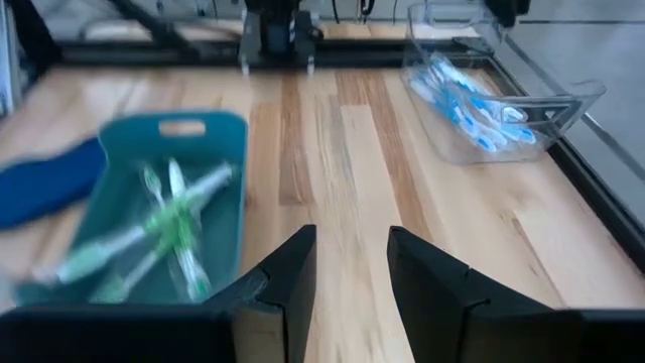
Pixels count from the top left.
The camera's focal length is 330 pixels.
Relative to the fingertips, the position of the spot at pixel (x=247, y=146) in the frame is higher.
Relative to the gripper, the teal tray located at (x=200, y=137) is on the left.
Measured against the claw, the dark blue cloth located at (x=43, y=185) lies left.
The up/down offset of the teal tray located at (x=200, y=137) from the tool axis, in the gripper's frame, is 2.3 centimeters down.
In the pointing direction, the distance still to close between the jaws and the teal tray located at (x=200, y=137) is 25.0 centimeters.
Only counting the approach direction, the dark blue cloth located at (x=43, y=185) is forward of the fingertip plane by 23.0 centimeters.
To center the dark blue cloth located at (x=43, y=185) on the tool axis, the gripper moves 31.2 centimeters to the left and 7.0 centimeters down.
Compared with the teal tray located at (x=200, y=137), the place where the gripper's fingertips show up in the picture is lower.
